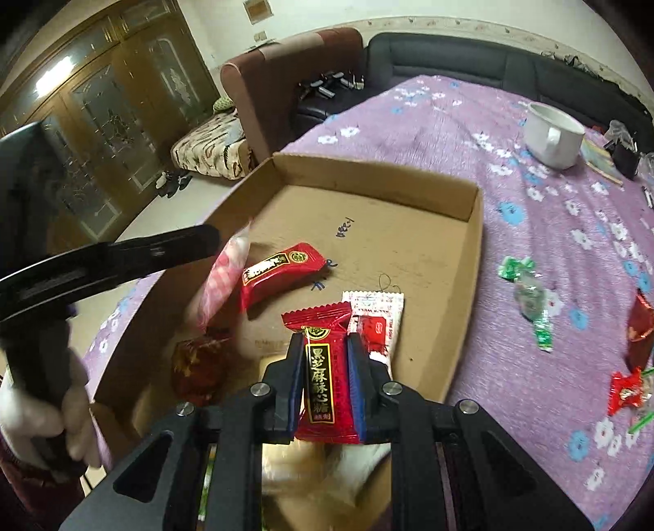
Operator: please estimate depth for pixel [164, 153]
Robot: 223.0cm.
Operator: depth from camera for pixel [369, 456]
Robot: Roughly 9.4cm from the viewpoint.
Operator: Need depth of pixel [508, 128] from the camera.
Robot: Roughly 25.5cm.
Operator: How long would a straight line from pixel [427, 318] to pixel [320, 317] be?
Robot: I'd say 7.0cm.
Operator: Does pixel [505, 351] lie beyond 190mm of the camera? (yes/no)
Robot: No
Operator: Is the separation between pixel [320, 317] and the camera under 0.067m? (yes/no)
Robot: No
